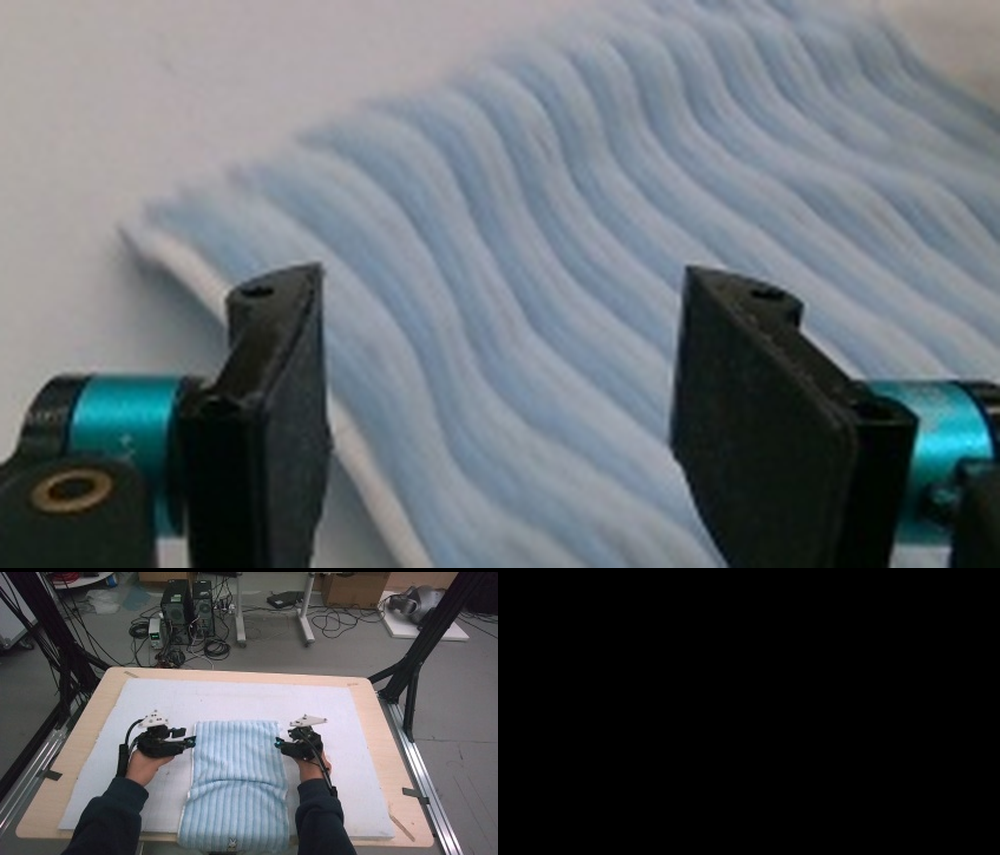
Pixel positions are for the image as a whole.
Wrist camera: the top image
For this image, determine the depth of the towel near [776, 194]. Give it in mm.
253
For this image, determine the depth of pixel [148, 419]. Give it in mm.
76
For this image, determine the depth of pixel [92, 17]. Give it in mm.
233
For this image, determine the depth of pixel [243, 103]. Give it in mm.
225
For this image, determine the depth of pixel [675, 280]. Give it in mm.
221
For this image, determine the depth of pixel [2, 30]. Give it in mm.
222
